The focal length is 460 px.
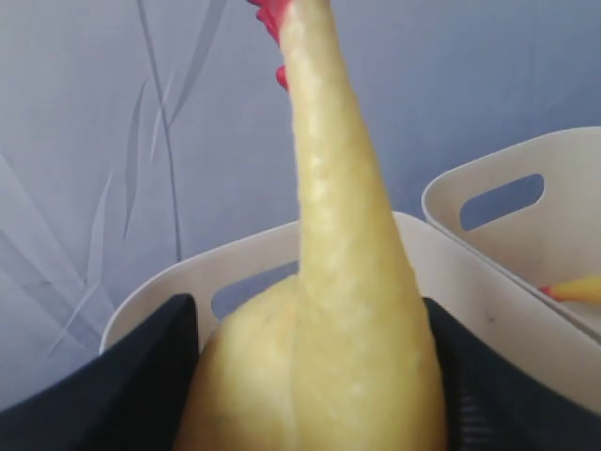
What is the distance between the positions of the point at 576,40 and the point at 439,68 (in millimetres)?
191

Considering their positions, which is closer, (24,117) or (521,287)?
(521,287)

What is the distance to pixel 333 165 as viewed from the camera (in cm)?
8.3

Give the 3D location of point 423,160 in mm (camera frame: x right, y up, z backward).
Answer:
(135, 48, -504)

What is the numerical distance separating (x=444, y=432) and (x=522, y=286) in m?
0.13

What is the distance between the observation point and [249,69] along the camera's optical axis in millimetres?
378

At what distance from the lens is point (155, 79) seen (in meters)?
0.35

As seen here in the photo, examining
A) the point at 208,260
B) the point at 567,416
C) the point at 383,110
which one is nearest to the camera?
the point at 567,416

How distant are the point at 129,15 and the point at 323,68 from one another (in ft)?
0.94

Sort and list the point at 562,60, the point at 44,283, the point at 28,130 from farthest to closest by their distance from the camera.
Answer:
the point at 562,60
the point at 44,283
the point at 28,130

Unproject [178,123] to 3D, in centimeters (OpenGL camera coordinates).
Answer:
(-9.6, 6.4, -36.9)

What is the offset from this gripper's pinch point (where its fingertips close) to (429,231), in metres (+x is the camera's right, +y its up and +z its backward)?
(0.069, 0.017, -0.131)

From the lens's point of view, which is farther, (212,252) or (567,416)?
(212,252)

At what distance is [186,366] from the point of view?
0.11 meters

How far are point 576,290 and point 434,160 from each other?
22.1cm

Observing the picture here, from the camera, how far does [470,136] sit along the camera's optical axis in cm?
51.9

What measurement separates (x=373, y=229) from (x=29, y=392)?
1.588 feet

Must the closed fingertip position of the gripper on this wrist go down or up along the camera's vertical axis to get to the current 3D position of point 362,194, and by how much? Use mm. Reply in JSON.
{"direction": "up", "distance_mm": 33}

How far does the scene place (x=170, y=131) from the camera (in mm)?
368

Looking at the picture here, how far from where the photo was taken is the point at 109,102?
0.34m

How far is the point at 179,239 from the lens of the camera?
1.346ft

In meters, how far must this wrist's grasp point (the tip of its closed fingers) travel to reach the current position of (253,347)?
0.03

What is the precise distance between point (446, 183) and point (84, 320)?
333mm

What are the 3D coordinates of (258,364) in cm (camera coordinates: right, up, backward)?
(-0.8, -3.1, -8.9)

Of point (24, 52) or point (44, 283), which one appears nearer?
point (24, 52)

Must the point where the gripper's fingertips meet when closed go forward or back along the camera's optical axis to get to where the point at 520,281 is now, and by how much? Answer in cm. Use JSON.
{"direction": "forward", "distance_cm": 8.6}

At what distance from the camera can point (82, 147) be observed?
1.141ft
